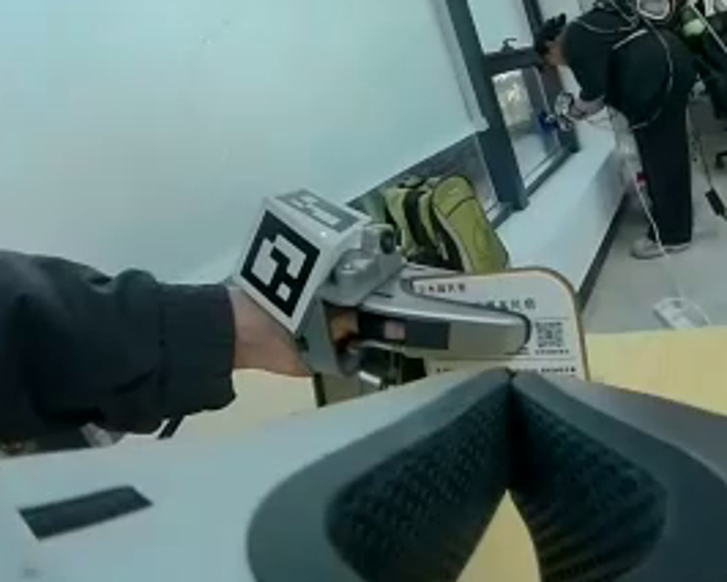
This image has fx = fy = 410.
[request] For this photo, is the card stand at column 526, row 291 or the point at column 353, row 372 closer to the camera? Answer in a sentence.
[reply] The card stand at column 526, row 291 and the point at column 353, row 372 differ in depth, and the closer of them is the card stand at column 526, row 291.
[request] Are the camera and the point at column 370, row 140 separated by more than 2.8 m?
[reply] no
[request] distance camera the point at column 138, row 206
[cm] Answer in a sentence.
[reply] The range from the camera to the point at column 138, row 206 is 87.8 cm.
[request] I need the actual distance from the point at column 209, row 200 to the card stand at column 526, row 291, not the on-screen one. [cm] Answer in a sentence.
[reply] The Euclidean distance from the point at column 209, row 200 to the card stand at column 526, row 291 measures 87.6 cm.
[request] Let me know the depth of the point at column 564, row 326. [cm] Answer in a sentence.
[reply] The camera sees the point at column 564, row 326 at a depth of 24.8 cm.
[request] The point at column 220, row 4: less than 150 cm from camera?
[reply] yes
